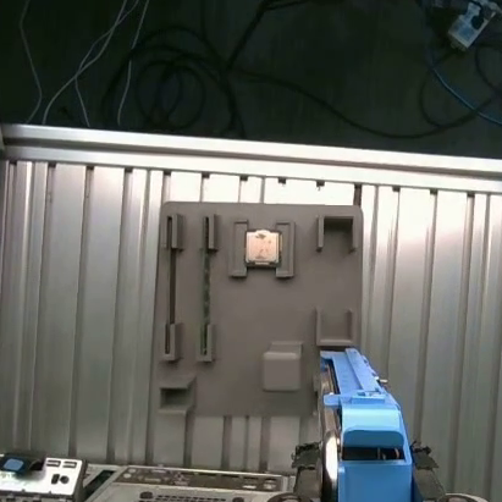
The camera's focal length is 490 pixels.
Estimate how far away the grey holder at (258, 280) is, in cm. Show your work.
True size ≈ 21.5 cm
Edges: (255, 414), (259, 204)
Apparent size = sqrt((259 - 255)^2 + (414 - 204)^2) = 210 px
Depth = focal length * true size / apparent size = 490 * 21.5 / 210 = 50.2 cm
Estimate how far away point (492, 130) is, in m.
1.34
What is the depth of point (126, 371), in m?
0.50
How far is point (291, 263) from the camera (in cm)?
48.5
